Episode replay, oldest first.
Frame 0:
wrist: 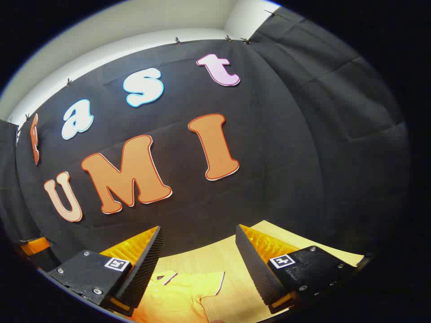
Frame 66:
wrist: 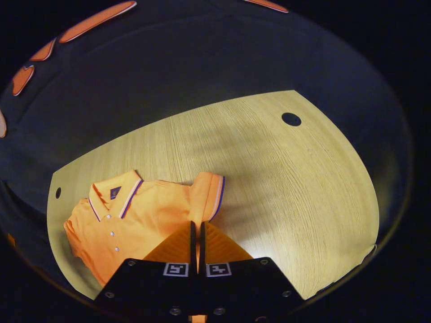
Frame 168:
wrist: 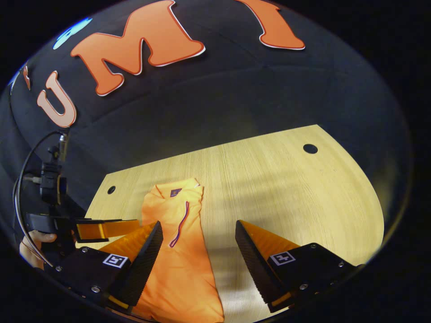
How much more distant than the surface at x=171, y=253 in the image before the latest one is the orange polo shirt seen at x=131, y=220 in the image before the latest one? 0.145 meters
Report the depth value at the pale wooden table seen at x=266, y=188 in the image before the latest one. 0.246 meters
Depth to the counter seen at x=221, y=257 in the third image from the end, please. 0.501 meters
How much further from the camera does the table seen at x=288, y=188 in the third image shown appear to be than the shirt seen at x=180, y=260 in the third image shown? 0.104 meters
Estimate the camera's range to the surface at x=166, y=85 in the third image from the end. 0.627 meters
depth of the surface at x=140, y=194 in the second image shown 0.258 meters
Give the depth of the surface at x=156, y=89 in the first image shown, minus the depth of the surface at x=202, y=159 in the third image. 0.082 meters
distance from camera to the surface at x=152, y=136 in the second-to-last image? 0.357 meters
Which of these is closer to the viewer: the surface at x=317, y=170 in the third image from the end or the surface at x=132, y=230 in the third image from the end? the surface at x=132, y=230 in the third image from the end
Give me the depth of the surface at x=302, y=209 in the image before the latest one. 0.216 meters
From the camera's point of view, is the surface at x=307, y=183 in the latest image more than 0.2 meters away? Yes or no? yes
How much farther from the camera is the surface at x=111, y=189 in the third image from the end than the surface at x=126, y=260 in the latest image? 0.430 meters
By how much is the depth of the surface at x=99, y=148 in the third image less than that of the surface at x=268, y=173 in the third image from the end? 0.219 meters
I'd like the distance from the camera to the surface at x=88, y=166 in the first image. 0.458 meters
